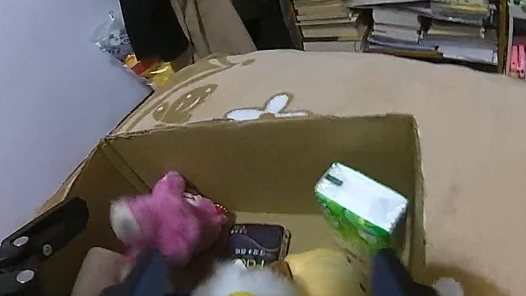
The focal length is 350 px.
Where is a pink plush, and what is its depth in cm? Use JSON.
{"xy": [175, 221], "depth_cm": 23.4}
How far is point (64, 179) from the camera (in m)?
1.14
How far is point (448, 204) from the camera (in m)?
0.26
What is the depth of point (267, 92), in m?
0.45
